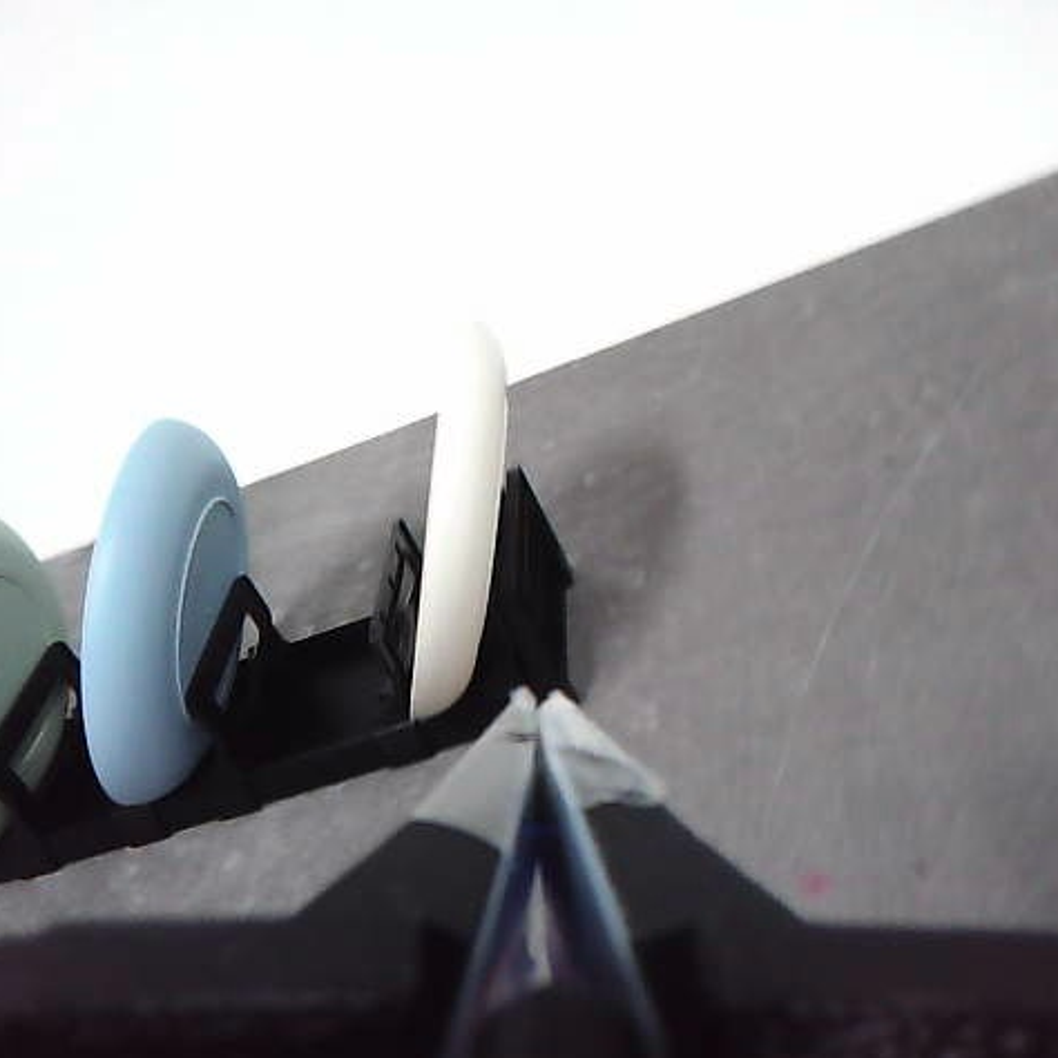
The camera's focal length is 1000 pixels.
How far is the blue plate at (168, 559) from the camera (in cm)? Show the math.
Actual size ≈ 18.3 cm
Edges: (115, 799), (198, 431)
Apparent size = √((198 − 115)² + (799 − 431)²) = 377 px
Distance from the camera = focal length × actual size ÷ apparent size = 1000 × 18.3 ÷ 377 = 48.5 cm
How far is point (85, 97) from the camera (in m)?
0.71
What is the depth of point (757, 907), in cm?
8.2
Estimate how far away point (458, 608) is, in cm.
40.8
